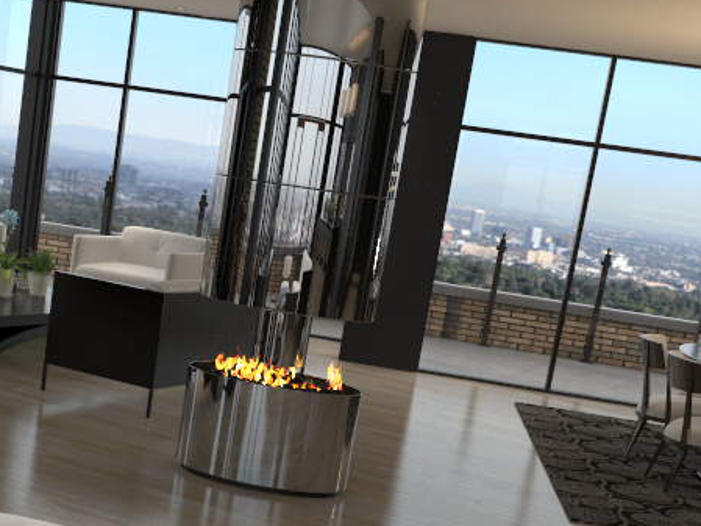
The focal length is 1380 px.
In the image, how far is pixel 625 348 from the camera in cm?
1175

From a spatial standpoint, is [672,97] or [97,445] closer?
[97,445]

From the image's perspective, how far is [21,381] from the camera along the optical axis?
8.56 metres

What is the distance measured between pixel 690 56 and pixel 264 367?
5.51m

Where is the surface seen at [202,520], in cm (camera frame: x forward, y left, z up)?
(600, 65, -113)

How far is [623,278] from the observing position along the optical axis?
1172 cm

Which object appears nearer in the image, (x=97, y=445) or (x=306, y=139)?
(x=306, y=139)

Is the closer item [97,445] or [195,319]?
[97,445]

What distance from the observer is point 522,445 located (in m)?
9.14

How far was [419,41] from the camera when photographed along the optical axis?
6.72m

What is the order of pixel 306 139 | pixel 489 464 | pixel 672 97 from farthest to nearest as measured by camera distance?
pixel 672 97 → pixel 489 464 → pixel 306 139

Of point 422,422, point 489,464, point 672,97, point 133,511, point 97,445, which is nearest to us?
point 133,511

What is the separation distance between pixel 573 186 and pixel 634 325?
1.24 metres

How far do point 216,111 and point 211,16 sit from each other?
0.84m

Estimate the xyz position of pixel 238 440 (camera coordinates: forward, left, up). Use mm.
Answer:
(6696, 543, -864)

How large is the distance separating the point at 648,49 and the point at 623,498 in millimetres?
4178

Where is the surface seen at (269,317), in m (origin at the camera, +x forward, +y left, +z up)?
(6.82, 0.40, -0.27)

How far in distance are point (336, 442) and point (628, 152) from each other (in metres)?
5.66

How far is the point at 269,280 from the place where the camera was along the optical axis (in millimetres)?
6636

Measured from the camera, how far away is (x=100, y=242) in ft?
38.1

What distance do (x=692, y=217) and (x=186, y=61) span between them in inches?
184

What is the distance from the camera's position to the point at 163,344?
8068mm

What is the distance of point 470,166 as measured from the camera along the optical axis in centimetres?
1173
